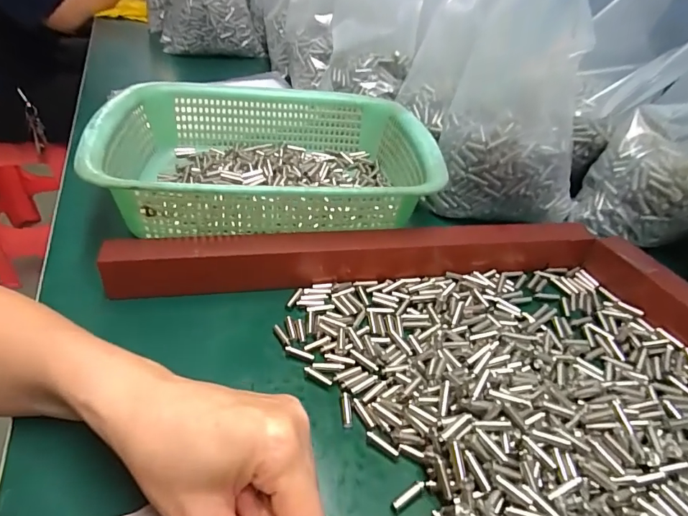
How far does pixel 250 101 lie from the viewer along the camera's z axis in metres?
0.485

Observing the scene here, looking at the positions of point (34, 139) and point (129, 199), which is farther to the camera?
point (34, 139)

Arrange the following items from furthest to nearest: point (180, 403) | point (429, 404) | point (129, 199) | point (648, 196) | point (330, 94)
point (330, 94)
point (648, 196)
point (129, 199)
point (429, 404)
point (180, 403)

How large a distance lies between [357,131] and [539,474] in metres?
0.398

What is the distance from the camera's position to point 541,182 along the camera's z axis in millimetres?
404

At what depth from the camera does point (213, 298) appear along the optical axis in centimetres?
33.8

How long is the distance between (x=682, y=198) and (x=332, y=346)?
12.66 inches

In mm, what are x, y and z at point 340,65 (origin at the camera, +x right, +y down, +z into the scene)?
(-5, -249, 564)

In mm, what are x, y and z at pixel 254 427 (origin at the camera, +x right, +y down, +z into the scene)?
(-38, 72, 185)

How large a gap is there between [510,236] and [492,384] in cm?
15.6

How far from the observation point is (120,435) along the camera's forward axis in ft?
0.618

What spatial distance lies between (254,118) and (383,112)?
14.7cm

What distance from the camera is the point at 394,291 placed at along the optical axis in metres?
0.353

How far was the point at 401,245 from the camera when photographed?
35.1 cm

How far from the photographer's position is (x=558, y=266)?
393 mm

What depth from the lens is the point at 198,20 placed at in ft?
2.468

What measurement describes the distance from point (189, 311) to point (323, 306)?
103 mm

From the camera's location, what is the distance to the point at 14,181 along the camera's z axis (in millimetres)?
1510

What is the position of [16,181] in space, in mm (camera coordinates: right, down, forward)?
(-1136, -265, 1509)

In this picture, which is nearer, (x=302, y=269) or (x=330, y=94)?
(x=302, y=269)

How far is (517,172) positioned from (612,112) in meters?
0.127

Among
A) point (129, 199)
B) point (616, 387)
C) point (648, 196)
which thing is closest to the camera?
point (616, 387)

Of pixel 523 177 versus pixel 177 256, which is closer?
pixel 177 256
